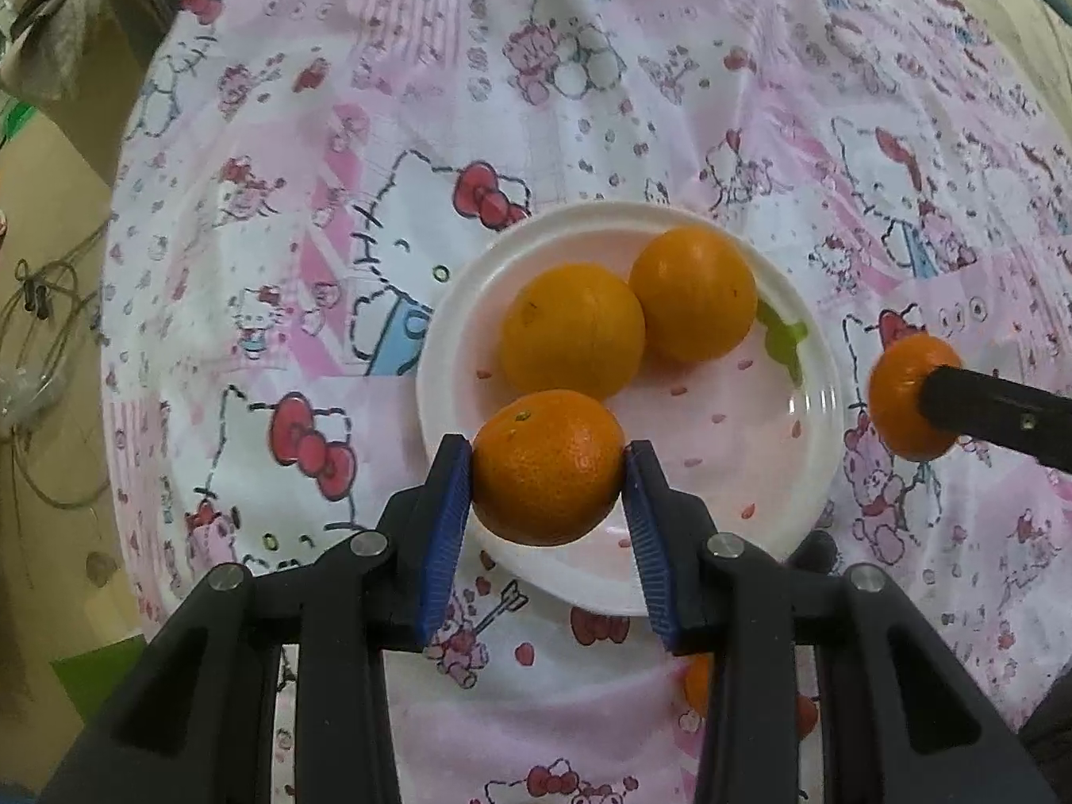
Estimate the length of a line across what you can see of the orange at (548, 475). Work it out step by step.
Physical size ≈ 4.0 cm
Edges: (548, 390), (548, 545)
Size in pixels = 545 − 390 = 155 px
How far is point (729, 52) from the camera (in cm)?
31.0
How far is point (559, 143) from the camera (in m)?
0.279
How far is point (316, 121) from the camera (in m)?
0.255
